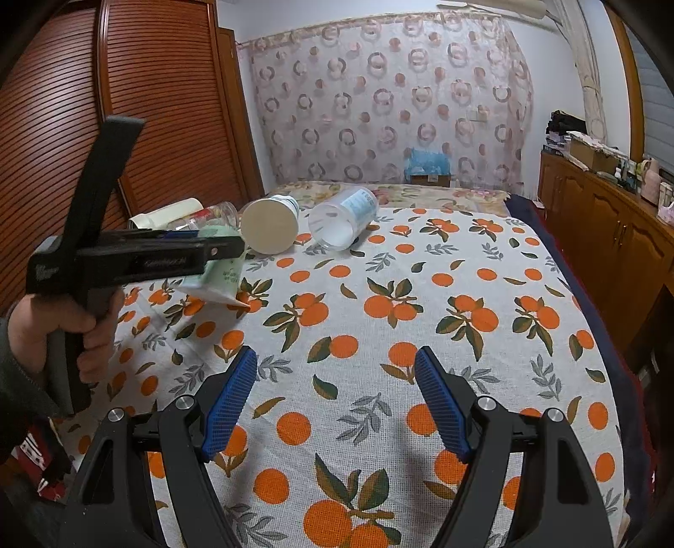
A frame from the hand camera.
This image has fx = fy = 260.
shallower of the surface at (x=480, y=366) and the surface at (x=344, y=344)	the surface at (x=480, y=366)
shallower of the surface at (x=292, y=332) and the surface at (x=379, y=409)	the surface at (x=379, y=409)
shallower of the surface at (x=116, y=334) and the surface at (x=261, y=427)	the surface at (x=261, y=427)
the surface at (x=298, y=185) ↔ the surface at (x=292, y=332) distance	56.6 in
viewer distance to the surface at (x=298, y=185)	58.2 in
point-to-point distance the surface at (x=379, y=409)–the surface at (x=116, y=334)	12.0 in
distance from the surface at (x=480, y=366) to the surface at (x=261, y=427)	5.8 in
